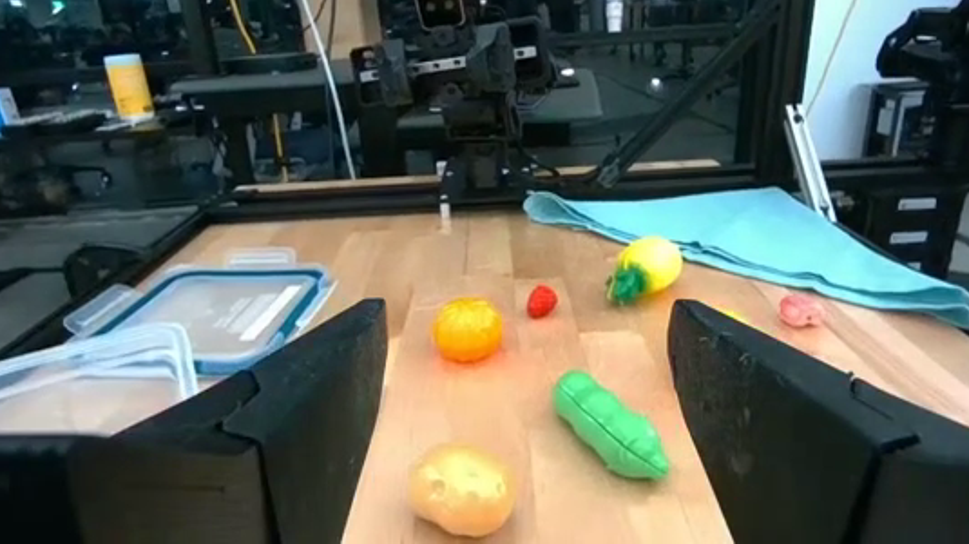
Sideways move to line up with the potato at pixel (x=462, y=488), please. Give it in cm. Format: JSON Use signs: + is left. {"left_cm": 2}
For the gripper to line up with the potato at pixel (x=462, y=488), what vertical move in the gripper's own frame is needed? Give it in cm. Format: JSON Count up as positive. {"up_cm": -16}
Along the tool's pointing axis, how far past the tip is the potato at pixel (x=462, y=488)? Give it in cm. Format: JSON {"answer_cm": 12}
